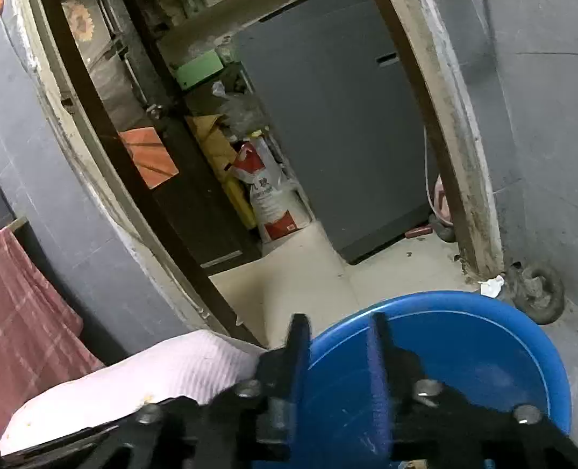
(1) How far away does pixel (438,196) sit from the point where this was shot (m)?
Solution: I'd estimate 0.994 m.
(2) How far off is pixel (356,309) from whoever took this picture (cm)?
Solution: Roughly 96.3 cm.
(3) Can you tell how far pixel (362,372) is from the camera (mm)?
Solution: It's 343 mm away.
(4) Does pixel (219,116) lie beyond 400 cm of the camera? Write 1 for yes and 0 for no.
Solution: 0
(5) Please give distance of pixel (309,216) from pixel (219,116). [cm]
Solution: Just about 66.0 cm.
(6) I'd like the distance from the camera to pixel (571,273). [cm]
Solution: Its depth is about 53.6 cm.
